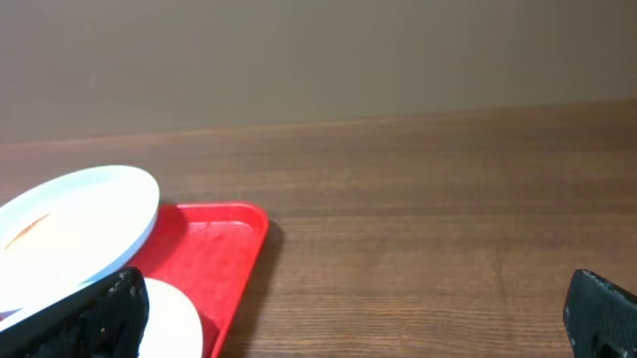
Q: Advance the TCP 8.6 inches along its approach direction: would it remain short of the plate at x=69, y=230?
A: Yes
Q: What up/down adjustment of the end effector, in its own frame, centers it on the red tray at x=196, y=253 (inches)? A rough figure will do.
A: 8 inches down
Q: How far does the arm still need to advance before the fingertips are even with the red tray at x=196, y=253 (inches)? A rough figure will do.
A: 9 inches
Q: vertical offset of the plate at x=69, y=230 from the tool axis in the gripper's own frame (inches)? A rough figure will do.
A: 8 inches down
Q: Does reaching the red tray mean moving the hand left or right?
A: Left
